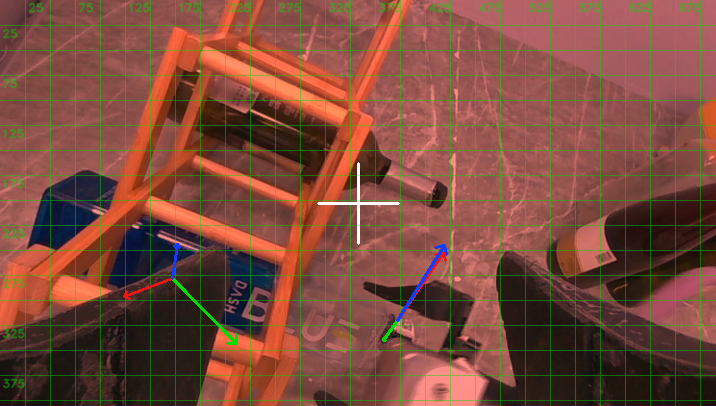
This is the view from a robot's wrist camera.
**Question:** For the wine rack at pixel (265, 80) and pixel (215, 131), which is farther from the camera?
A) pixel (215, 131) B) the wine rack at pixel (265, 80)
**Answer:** A) pixel (215, 131)

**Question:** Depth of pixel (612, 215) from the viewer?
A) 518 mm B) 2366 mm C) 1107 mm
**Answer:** A) 518 mm

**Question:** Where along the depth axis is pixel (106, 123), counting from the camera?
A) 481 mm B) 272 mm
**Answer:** A) 481 mm

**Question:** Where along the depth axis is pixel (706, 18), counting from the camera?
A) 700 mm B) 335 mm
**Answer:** A) 700 mm

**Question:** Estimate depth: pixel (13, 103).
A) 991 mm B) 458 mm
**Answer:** B) 458 mm

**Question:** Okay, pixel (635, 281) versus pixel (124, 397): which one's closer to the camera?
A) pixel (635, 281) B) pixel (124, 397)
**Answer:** B) pixel (124, 397)

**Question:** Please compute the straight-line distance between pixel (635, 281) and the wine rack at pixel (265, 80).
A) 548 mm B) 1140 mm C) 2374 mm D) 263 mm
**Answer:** A) 548 mm

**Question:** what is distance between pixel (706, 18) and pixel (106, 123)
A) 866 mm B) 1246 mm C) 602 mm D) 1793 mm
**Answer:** A) 866 mm

